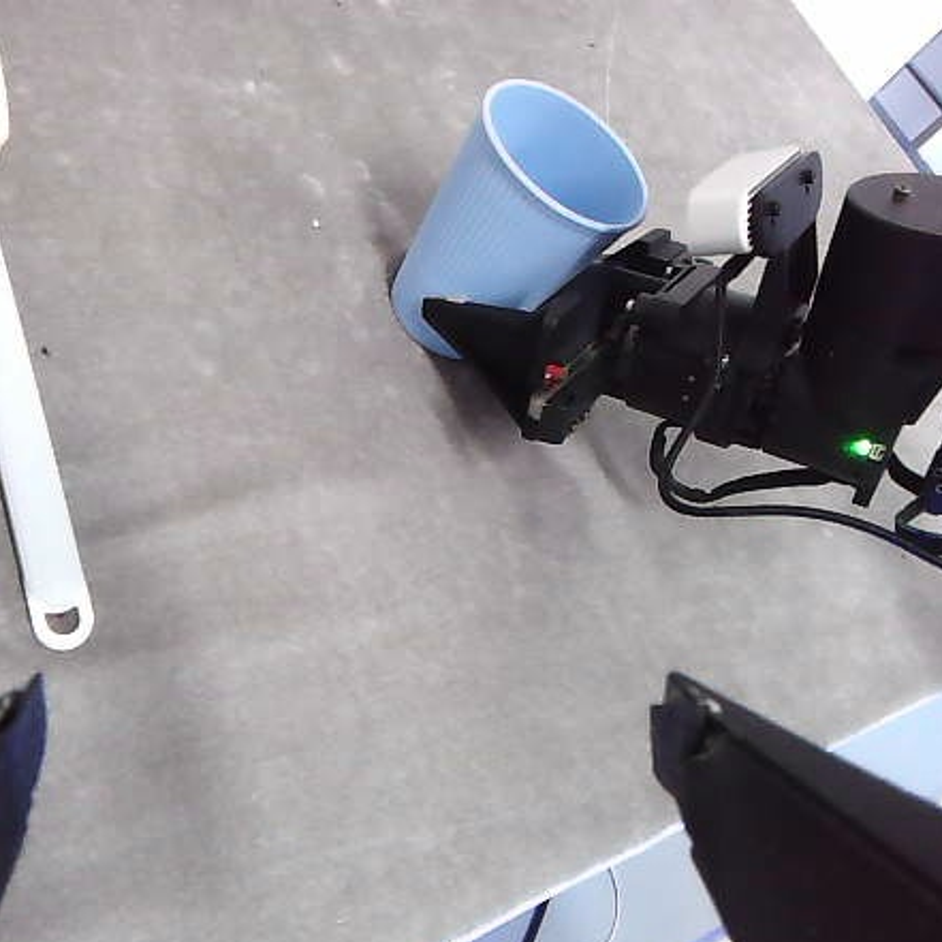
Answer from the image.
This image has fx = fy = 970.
A grasp on the cup requires a jaw opening of about 68 mm.
The brush at (5, 404) and the cup at (530, 195) sit about 203 mm from each other.
The estimated length of the cup is 122 mm.
Looking through the camera, the cup is about 358 mm away.
